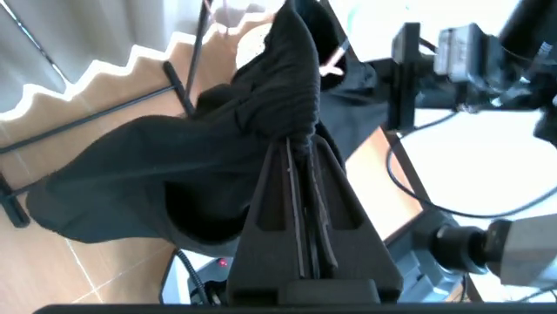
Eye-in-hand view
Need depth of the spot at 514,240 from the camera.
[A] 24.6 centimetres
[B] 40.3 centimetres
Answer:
[B] 40.3 centimetres
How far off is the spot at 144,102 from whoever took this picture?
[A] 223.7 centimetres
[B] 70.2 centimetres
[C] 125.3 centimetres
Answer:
[C] 125.3 centimetres
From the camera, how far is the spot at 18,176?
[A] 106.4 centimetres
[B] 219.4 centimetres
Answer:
[A] 106.4 centimetres
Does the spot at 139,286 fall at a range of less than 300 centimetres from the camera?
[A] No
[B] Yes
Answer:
[B] Yes
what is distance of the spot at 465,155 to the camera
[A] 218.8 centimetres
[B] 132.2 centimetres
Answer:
[B] 132.2 centimetres
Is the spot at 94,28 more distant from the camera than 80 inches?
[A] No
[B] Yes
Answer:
[A] No
